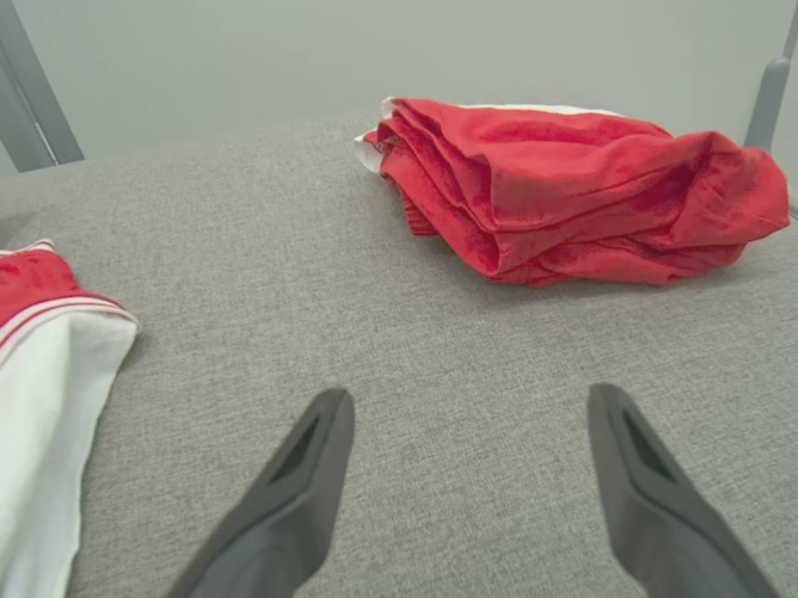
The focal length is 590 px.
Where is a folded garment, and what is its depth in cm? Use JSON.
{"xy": [569, 186], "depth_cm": 21.1}
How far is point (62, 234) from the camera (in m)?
0.306
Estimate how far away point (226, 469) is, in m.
0.195
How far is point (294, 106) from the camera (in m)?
0.721
